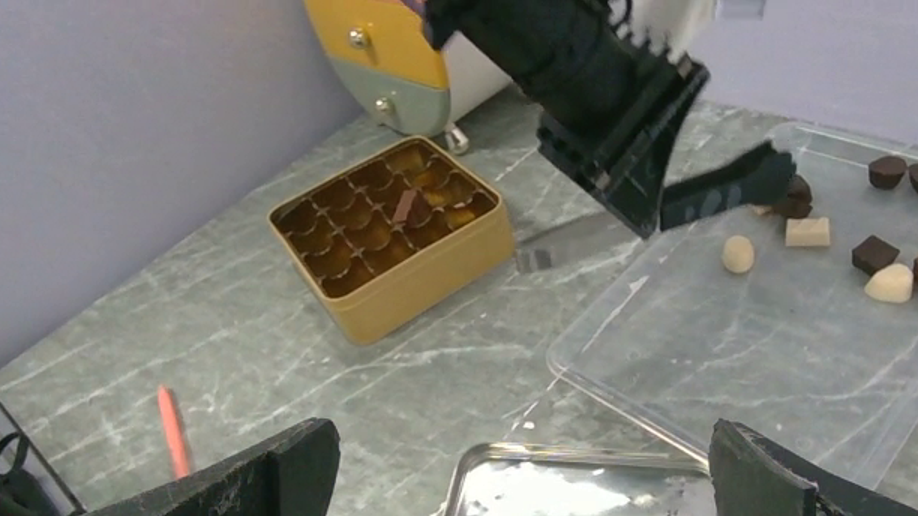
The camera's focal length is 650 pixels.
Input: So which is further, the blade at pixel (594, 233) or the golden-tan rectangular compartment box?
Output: The golden-tan rectangular compartment box.
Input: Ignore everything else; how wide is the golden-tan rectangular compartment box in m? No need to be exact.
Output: ~0.18 m.
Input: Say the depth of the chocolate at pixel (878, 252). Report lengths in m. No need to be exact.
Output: ~0.51 m.
